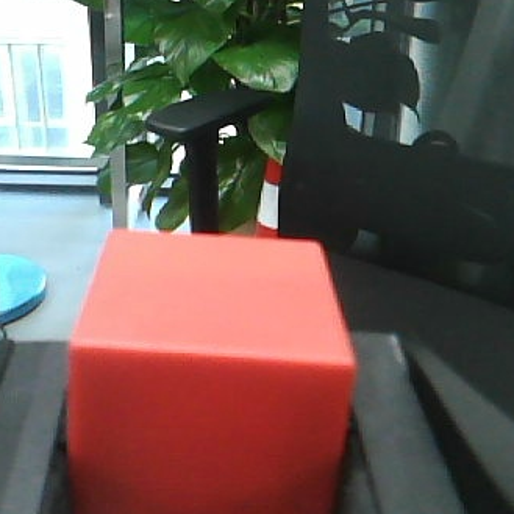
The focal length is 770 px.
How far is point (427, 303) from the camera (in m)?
1.073
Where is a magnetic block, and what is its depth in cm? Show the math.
Location: (210, 406)
Opposite edges: (67, 394), (350, 413)
Size in pixels = sqrt((350 - 67)^2 + (413 - 394)^2) = 284 px
Physical size: about 3.1 cm
Distance from the camera = focal length * physical size / size in pixels = 770 * 3.1 / 284 = 8.4 cm
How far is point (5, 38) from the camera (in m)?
2.366
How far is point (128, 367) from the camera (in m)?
0.081
